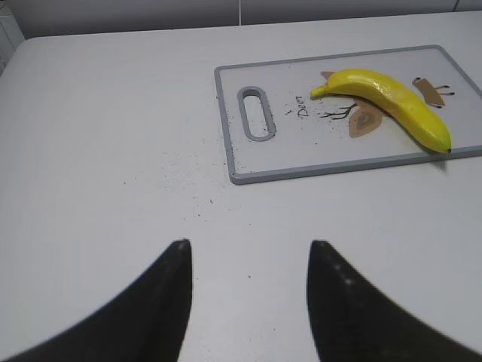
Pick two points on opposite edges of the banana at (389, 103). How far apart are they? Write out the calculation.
True span ≈ 16.1 cm
Opposite edges: (329, 77), (448, 129)
Span in pixels = √((448 - 329)² + (129 - 77)²) = 130 px
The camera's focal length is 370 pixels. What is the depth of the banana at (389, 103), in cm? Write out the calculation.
Distance from the camera = focal length × true span / span in pixels = 370 × 16.1 / 130 = 45.8 cm
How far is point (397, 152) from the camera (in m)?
0.45
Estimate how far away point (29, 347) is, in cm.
31.7
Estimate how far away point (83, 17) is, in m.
0.65
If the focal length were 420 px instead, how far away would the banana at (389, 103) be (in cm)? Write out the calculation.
Distance from the camera = focal length × true span / span in pixels = 420 × 16.1 / 130 = 52.0 cm
